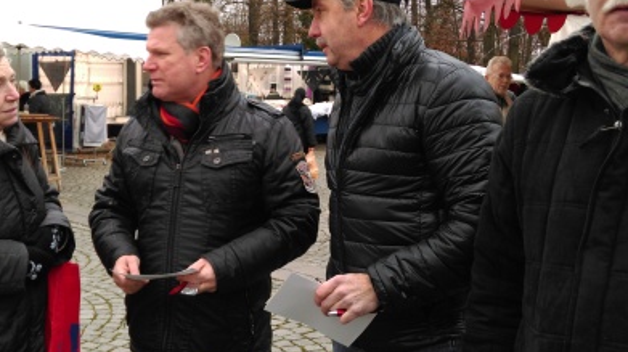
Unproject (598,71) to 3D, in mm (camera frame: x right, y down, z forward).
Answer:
(544, -201, 1597)

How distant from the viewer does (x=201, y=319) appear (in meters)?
2.54

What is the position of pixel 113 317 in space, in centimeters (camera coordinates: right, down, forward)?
(-146, 102, 592)

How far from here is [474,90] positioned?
219cm

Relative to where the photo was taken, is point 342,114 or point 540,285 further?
point 342,114

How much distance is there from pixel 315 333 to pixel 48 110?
1165 centimetres

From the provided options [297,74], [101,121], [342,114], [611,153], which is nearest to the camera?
[611,153]

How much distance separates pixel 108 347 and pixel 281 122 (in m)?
3.05

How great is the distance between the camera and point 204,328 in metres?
2.54

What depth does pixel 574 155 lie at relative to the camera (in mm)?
1593

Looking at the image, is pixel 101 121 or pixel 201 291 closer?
pixel 201 291

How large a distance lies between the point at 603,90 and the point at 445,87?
0.65m

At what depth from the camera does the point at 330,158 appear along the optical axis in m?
2.46

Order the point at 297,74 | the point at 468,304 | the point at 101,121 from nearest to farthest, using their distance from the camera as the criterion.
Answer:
the point at 468,304, the point at 101,121, the point at 297,74

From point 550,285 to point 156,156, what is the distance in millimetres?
1398

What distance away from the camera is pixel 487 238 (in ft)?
6.03

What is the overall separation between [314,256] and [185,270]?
5.88 metres

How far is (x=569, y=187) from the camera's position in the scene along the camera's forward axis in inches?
62.4

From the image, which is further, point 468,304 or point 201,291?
point 201,291

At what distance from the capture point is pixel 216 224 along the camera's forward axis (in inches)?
100

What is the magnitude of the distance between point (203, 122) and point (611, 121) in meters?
1.39

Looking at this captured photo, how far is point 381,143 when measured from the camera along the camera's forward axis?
2.22 m

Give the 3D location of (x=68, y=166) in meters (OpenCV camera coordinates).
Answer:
(-5.06, -0.20, 16.65)
